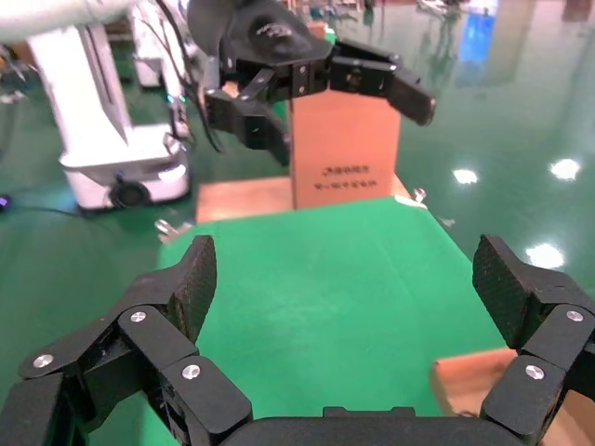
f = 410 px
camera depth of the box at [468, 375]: 58 centimeters
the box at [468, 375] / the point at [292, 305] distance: 30 centimeters
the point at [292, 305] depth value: 71 centimeters
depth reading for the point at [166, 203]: 208 centimeters
